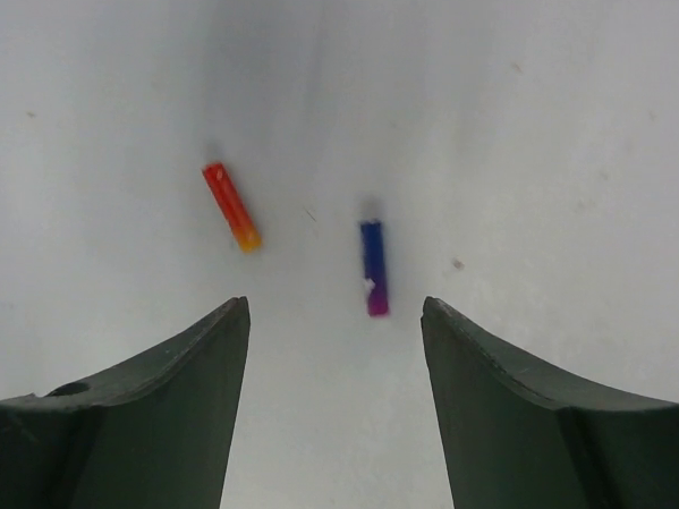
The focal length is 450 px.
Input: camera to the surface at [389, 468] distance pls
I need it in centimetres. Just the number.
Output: 21.7
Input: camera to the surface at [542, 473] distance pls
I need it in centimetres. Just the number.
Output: 6.3
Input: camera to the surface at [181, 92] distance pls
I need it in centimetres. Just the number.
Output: 20.5
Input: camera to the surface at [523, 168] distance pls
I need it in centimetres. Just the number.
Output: 19.1
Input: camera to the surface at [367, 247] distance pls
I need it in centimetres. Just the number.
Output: 19.6
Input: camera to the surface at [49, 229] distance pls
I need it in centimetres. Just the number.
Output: 22.1
